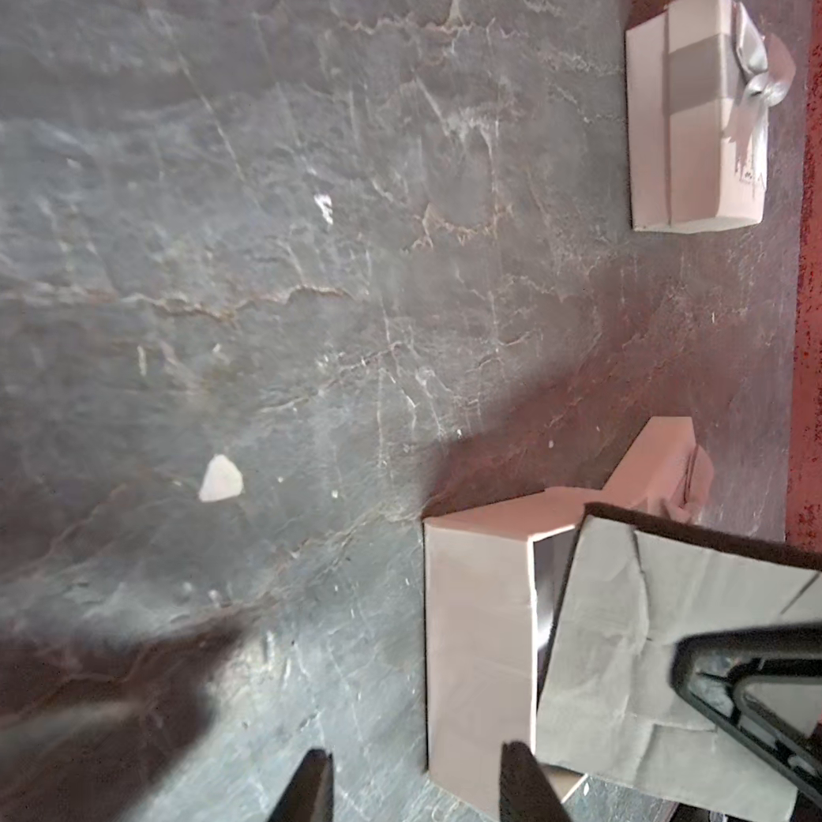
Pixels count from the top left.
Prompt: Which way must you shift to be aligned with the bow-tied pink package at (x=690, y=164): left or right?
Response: Compared with the jaws, the bow-tied pink package at (x=690, y=164) is off to the right.

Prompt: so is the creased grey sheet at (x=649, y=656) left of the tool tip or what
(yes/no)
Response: No.

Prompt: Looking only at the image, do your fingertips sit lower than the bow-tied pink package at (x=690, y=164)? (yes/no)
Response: Yes.

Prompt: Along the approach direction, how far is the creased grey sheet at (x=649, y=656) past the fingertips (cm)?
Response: Moving straight along its axis, the tool tip reaches the level of the creased grey sheet at (x=649, y=656) after 4.1 cm.

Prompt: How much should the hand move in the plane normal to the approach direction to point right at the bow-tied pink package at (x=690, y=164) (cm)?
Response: In the tool frame, pointing the fingers straight at the bow-tied pink package at (x=690, y=164) calls for a shift of 10.8 cm right and 9.4 cm up.

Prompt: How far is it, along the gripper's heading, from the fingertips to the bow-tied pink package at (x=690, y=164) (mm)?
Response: Ignoring sideways offset, the bow-tied pink package at (x=690, y=164) is ahead of the fingertips along the gripper's axis by 176 mm.

